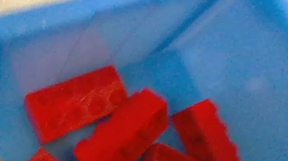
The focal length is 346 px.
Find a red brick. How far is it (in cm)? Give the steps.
Pixel: (125, 135)
Opposite edges: (109, 120), (141, 154)
Size in the image = √((141 − 109)² + (154 − 120)²) = 47 px
Physical size ≈ 3.0 cm
Distance from the camera = focal length × physical size / size in the image = 346 × 3.0 / 47 = 22.1 cm
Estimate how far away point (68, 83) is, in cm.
22.6
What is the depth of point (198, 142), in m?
0.24
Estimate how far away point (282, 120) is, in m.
0.22
